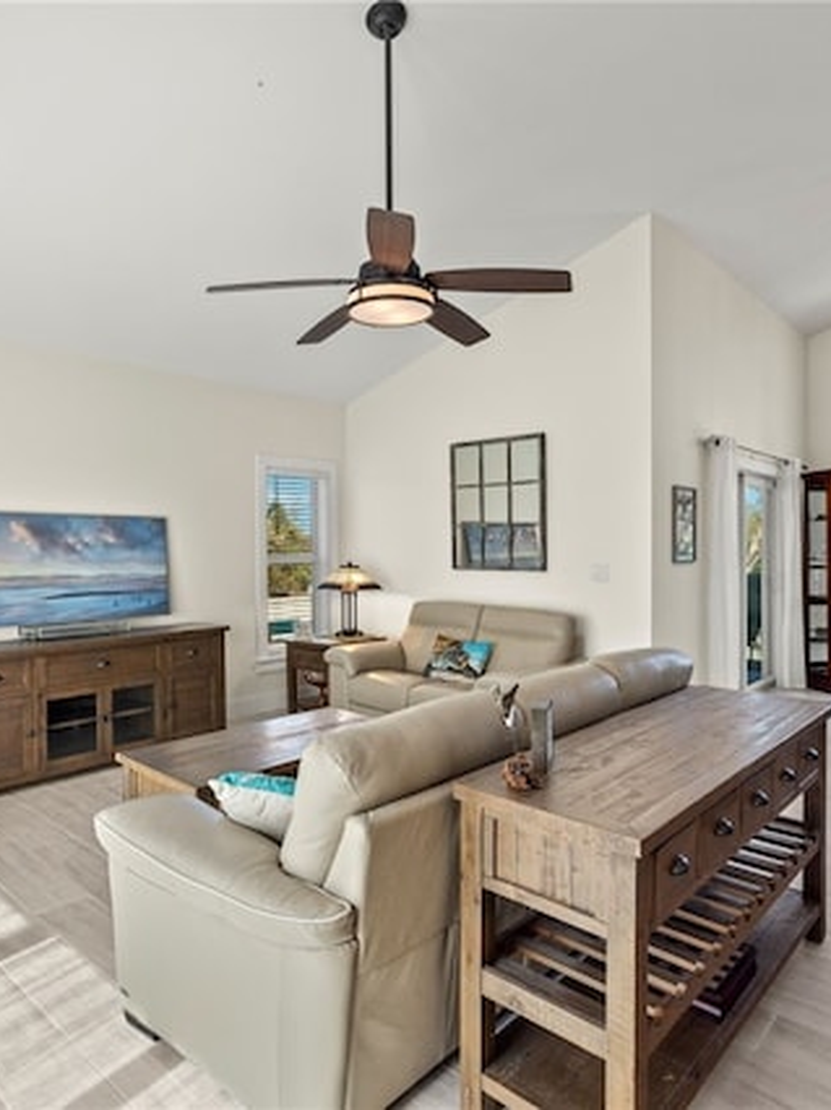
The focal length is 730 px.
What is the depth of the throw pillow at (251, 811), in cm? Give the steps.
Edge pixels: (207, 786), (295, 786)
Actual size ≈ 24.0 cm
Size in pixels = 295 - 207 = 88 px
Depth = focal length * actual size / size in pixels = 730 * 24.0 / 88 = 199.1 cm
